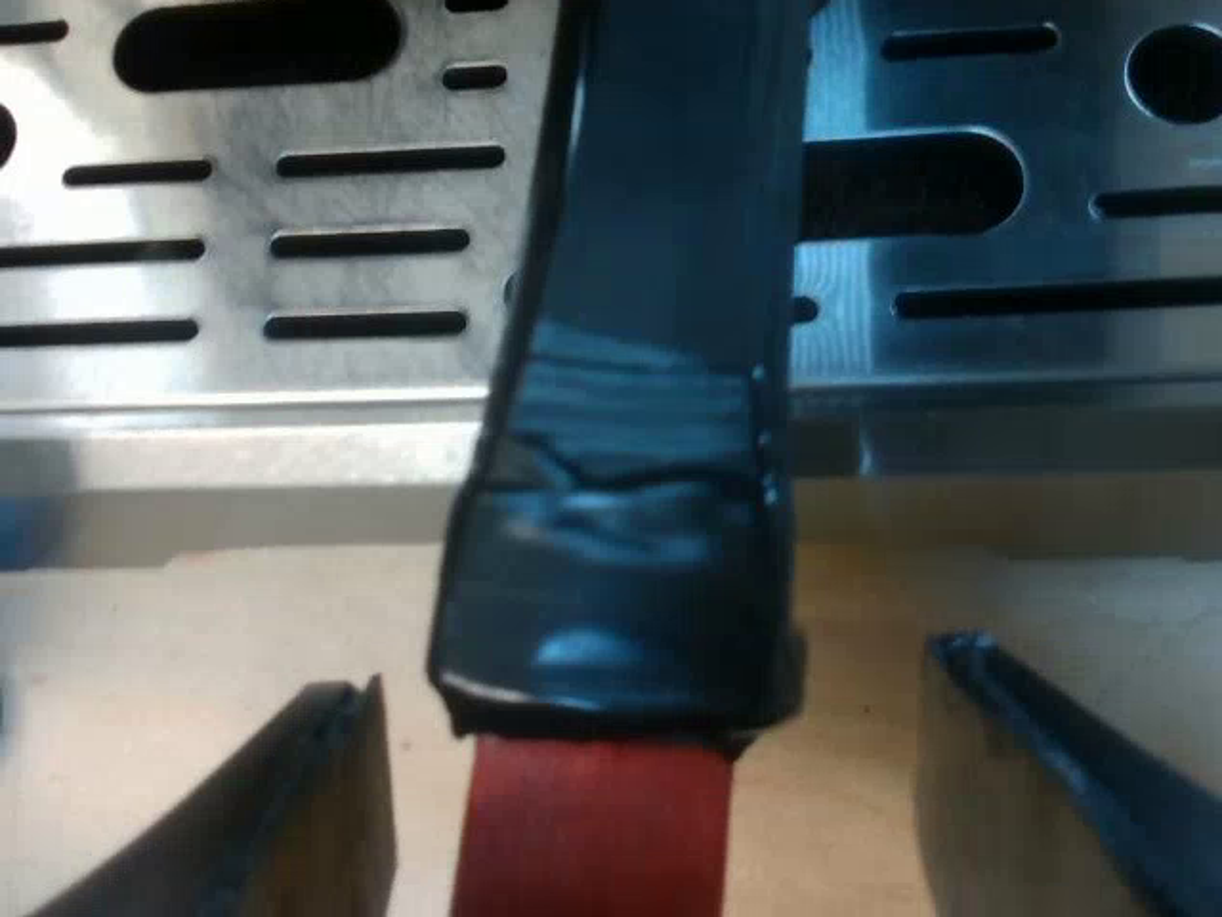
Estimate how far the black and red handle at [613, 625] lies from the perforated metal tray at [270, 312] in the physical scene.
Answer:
14.6 centimeters.
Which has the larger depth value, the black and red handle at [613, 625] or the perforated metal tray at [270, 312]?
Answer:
The perforated metal tray.
